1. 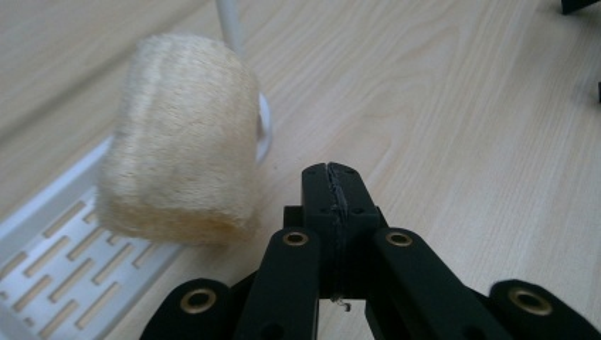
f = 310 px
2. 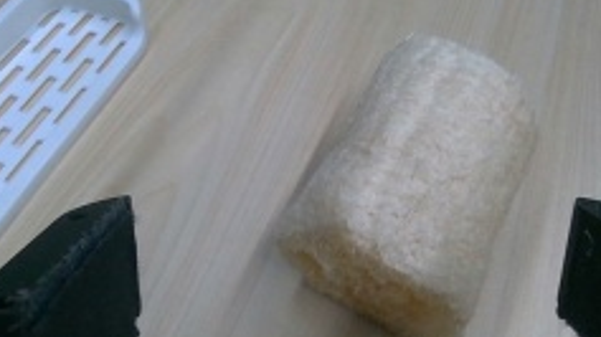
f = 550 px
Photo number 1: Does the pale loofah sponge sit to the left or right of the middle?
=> left
